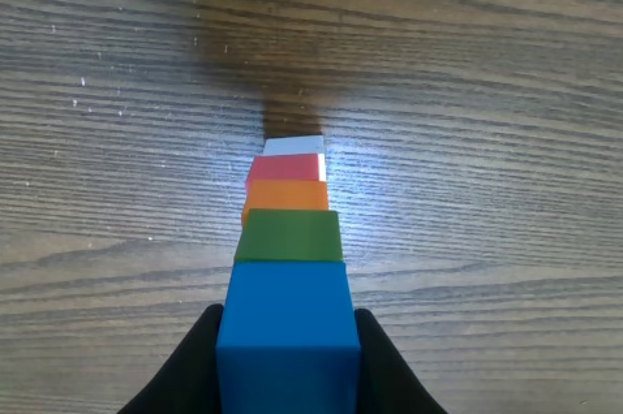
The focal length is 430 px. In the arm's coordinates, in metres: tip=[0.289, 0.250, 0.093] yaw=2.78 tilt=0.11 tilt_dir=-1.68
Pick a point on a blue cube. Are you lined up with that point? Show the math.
Blue cube: pixel (287, 327)
Spot straight below the gripper: (293, 331)
Gap right in the picture ≈ -0.001 m
Gap up in the picture ≈ 0.014 m
Picture right, in the arm's axes = (cos(yaw), sin(yaw)) = (cos(2.78), sin(2.78)) = (-0.935, 0.354)
Picture up, in the arm's axes = (-sin(yaw), cos(yaw)) = (-0.354, -0.935)
Move = gap right × picture right + gap up × picture up = -0.001 × (-0.935, 0.354) + 0.014 × (-0.354, -0.935) = (-0.004, -0.013) m
New position = tip + move = (0.289, 0.250) + (-0.004, -0.013) = (0.285, 0.237) m
Length of the move = √((-0.004)² + (-0.013)²) = 0.014 m
Lined up (within 0.02 m)? 0.014 < 0.02, so yes
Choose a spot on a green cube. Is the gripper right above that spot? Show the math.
Green cube: pixel (288, 234)
Spot straight below the gripper: (293, 331)
Gap right in the picture ≈ -0.003 m
Gap up in the picture ≈ 0.017 m
Picture right, in the arm's axes = (cos(yaw), sin(yaw)) = (cos(2.78), sin(2.78)) = (-0.935, 0.354)
Picture up, in the arm's axes = (-sin(yaw), cos(yaw)) = (-0.354, -0.935)
Move = gap right × picture right + gap up × picture up = -0.003 × (-0.935, 0.354) + 0.017 × (-0.354, -0.935) = (-0.003, -0.017) m
New position = tip + move = (0.289, 0.250) + (-0.003, -0.017) = (0.286, 0.233) m
Length of the move = √((-0.003)² + (-0.017)²) = 0.017 m
Lined up (within 0.02 m)? 0.017 < 0.02, so yes
